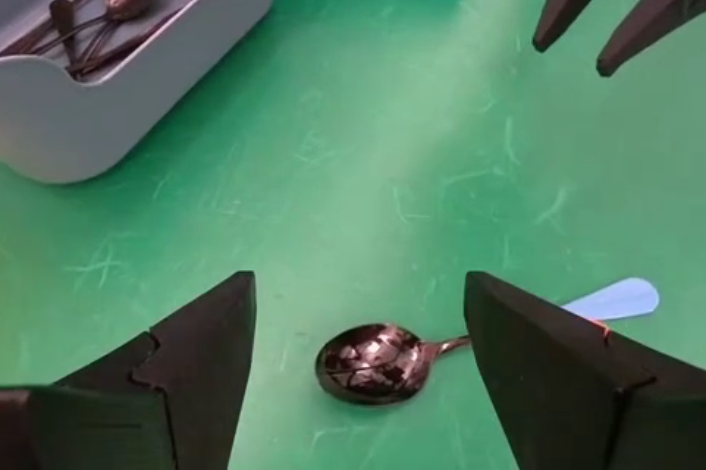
Could you estimate how far the spoon at (x=376, y=360) is from the fingertips of the gripper? Use m. No need to be exact. Answer: 0.12 metres.
